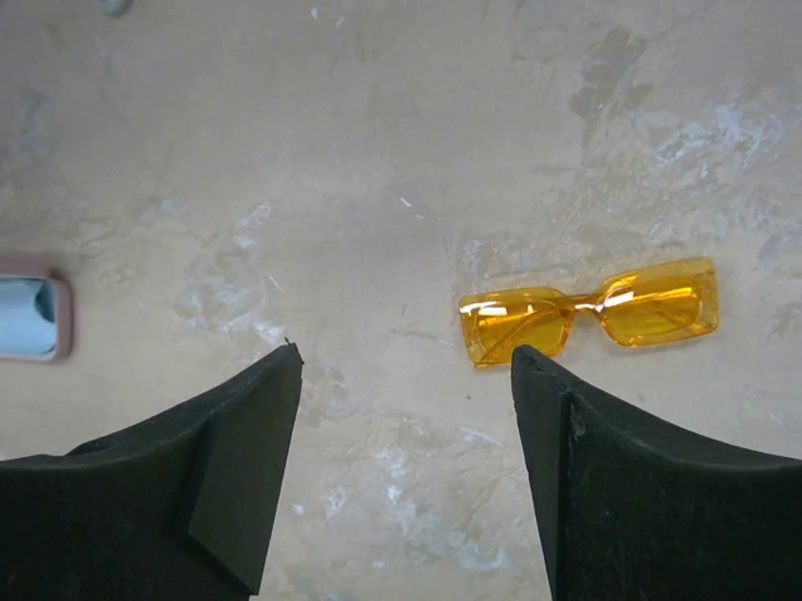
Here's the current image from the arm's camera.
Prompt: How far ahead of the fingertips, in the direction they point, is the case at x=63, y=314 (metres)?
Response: The case at x=63, y=314: 0.171 m.

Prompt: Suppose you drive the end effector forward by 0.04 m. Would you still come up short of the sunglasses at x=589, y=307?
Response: yes

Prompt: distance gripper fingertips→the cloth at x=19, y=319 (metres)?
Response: 0.427 m, roughly.

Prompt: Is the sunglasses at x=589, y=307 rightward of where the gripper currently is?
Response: yes

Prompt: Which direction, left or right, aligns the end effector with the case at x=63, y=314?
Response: Going by the photo, left.

